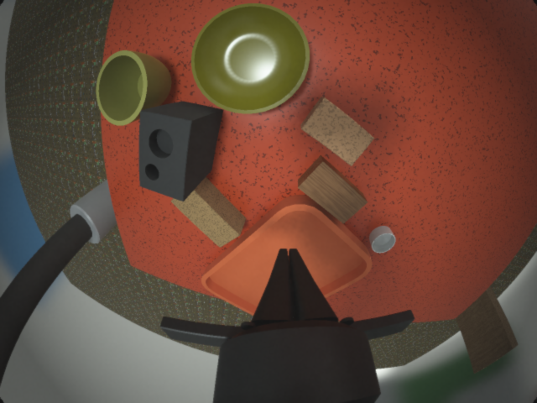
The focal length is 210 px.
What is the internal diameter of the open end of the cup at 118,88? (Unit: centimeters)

6

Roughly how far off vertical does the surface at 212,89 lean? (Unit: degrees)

34

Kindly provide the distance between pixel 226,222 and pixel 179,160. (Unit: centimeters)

9

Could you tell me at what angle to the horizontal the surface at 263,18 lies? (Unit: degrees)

50

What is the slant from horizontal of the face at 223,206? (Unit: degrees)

90

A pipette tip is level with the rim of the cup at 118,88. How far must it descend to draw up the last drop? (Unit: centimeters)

5

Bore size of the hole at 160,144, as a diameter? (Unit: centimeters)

2

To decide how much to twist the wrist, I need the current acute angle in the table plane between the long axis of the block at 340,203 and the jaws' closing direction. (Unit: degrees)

37

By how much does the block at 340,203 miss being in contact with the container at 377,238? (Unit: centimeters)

5

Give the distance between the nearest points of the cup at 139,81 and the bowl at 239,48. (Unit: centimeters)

3

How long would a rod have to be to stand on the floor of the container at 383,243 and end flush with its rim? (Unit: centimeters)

1

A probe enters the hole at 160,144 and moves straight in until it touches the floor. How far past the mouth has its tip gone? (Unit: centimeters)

1

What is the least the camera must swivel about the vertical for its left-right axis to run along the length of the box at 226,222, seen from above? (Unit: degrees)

50

